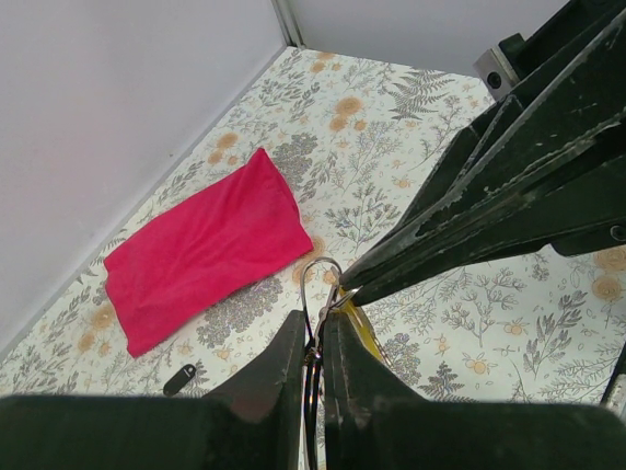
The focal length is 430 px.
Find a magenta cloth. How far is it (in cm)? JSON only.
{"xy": [235, 232], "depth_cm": 60.9}
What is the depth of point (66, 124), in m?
0.613
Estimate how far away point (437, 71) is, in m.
0.692
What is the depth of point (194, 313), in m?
0.563
